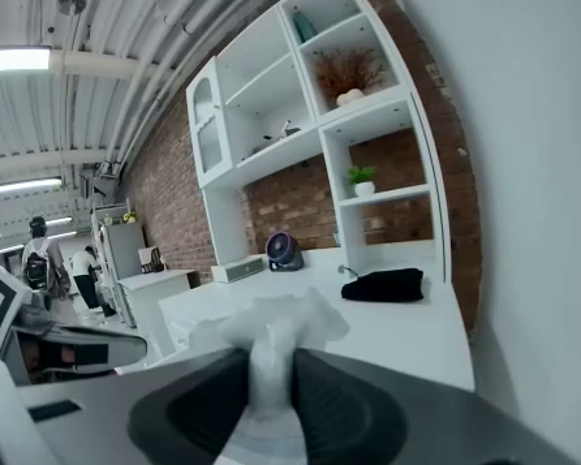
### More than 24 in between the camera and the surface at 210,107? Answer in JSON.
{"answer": true}

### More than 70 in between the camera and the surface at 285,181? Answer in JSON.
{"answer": false}

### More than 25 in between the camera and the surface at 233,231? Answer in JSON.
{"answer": true}

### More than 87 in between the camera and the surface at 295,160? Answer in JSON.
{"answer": false}

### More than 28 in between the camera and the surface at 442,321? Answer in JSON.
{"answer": false}

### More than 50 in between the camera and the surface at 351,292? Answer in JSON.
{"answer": false}

